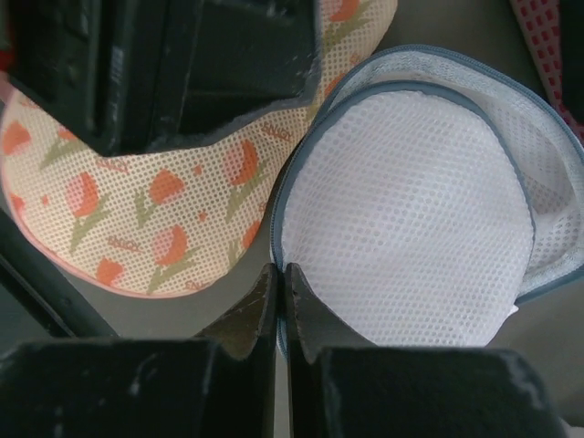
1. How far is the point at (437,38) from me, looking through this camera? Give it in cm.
That's 26.3 centimetres.
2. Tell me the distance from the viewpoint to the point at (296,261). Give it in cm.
Around 15.2 centimetres.
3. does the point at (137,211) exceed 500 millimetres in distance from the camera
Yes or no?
No
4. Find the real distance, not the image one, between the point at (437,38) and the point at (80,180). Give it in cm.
About 26.9 centimetres.
